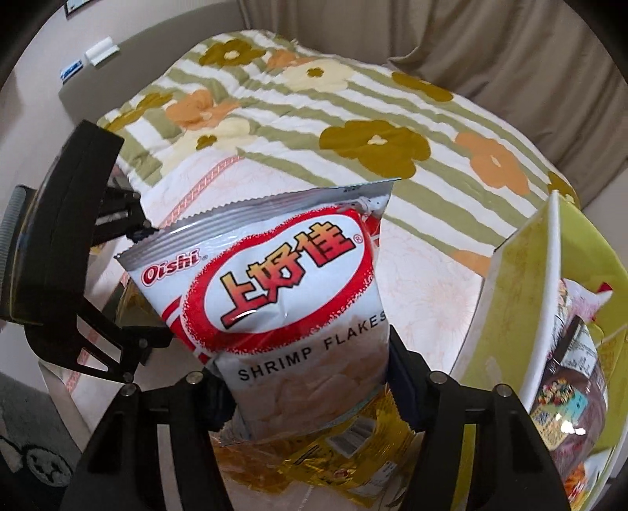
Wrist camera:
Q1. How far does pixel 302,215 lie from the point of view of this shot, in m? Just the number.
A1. 0.084

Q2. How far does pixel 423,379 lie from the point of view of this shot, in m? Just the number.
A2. 0.075

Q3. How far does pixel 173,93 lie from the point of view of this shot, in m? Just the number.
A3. 0.582

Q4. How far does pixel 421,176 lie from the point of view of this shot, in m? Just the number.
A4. 0.516

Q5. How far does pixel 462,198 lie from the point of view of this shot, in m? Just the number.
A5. 0.494

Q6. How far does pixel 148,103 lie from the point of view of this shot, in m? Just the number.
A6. 0.567

